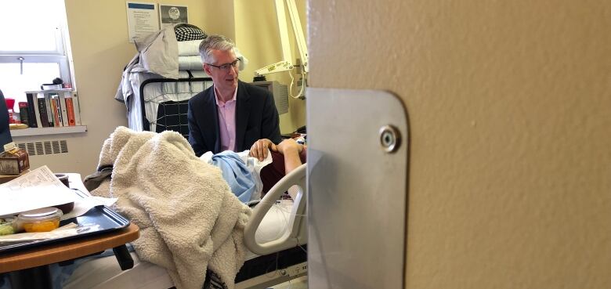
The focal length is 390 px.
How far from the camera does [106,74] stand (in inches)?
106

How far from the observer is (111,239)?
81 centimetres

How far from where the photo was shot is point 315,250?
15.9 inches

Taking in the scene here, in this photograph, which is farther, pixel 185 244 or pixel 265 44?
pixel 265 44

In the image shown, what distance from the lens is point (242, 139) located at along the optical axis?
7.16 feet

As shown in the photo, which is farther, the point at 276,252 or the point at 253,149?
the point at 253,149

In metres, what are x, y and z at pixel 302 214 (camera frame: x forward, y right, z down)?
(1.23, -0.01, 0.22)

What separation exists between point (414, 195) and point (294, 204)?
961 mm

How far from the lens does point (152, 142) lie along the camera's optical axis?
51.4 inches

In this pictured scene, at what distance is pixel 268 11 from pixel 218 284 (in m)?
2.40

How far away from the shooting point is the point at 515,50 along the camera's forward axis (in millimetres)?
225

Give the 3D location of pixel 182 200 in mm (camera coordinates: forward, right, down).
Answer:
(1146, -365, 168)

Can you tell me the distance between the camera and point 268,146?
1.75m

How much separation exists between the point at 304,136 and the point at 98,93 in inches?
61.1

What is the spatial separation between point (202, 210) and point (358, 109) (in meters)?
0.91

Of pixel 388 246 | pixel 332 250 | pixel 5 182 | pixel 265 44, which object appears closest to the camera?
pixel 388 246

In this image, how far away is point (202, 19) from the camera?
299cm

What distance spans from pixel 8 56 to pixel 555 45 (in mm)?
3238

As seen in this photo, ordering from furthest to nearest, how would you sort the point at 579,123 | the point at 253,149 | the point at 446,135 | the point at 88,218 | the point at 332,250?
the point at 253,149 > the point at 88,218 > the point at 332,250 > the point at 446,135 > the point at 579,123

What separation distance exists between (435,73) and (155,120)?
248 cm

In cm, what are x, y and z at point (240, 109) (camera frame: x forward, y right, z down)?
(219, -37, -20)

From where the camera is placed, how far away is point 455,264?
10.8 inches

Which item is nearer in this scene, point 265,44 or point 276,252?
point 276,252
